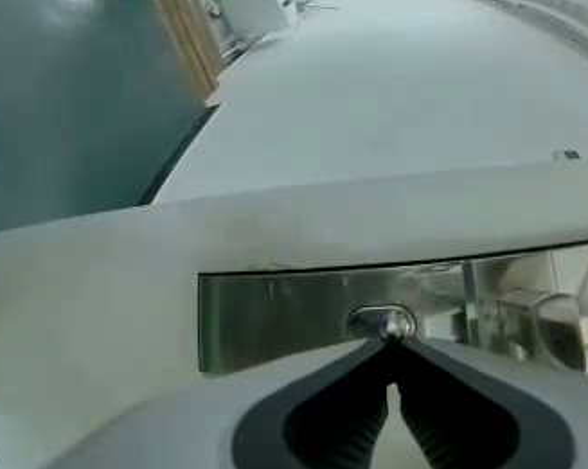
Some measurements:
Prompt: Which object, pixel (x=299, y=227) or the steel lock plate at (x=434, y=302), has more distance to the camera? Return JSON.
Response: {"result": "pixel (x=299, y=227)"}

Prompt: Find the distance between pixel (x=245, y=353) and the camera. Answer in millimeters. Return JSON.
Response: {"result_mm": 176}

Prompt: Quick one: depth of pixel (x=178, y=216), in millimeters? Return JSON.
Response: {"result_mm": 231}

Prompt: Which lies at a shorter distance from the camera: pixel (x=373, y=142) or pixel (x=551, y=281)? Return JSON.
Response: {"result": "pixel (x=551, y=281)"}

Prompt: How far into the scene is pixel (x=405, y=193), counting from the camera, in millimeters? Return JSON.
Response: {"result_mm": 168}

